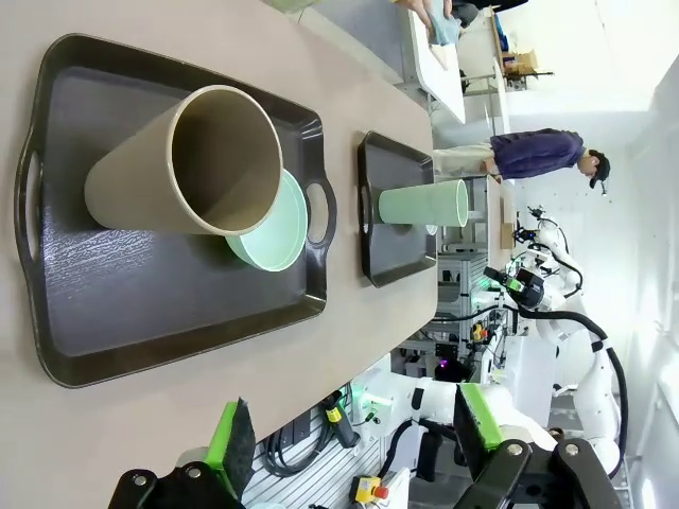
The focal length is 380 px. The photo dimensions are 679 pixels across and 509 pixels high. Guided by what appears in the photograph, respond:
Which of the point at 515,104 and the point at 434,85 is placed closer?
the point at 434,85

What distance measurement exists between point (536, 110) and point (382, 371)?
3.622 metres

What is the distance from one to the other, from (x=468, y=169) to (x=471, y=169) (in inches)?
1.07

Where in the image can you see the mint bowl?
[271,228]

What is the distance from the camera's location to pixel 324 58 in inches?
22.54

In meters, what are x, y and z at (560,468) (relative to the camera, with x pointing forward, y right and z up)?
(0.080, 0.059, -0.055)

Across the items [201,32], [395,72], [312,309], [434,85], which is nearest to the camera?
[201,32]

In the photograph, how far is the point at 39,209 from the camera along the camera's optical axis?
233 mm

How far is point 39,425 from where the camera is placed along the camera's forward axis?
0.226m

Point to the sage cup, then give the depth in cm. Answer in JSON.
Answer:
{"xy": [422, 202], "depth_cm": 68.2}

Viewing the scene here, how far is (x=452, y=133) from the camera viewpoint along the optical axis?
12.853 ft

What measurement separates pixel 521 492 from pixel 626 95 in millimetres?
4624

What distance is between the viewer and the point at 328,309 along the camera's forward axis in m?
0.600

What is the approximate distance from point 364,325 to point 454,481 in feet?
12.678

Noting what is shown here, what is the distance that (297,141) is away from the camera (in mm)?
519

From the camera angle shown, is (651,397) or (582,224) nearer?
(651,397)

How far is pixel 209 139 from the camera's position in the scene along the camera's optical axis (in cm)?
25.6

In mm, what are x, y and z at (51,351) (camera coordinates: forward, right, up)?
(239, -227, -72)

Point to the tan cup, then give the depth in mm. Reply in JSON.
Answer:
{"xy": [185, 161], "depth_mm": 283}

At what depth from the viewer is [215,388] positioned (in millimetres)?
404
